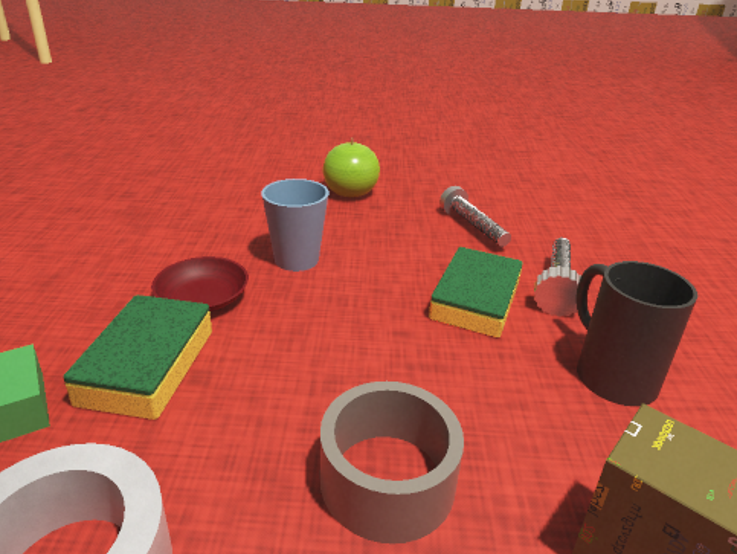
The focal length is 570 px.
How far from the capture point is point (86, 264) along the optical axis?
24.55 inches

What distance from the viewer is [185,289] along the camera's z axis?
0.59m

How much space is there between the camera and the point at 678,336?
1.473 feet

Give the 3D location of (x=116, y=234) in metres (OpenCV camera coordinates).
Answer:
(-0.308, -0.052, 0.684)

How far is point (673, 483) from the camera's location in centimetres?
30.5

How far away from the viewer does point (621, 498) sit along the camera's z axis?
0.32m

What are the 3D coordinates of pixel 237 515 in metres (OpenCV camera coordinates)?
(-0.086, 0.155, 0.381)

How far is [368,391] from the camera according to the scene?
413mm

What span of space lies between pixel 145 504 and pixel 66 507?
0.07 m

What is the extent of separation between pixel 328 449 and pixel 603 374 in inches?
9.68

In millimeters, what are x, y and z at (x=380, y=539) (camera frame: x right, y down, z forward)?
(7, 164, 368)

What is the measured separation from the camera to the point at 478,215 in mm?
707

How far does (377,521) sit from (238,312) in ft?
0.89

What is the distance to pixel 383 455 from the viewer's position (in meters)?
0.43

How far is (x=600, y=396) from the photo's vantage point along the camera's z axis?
489 mm

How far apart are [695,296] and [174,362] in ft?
1.34
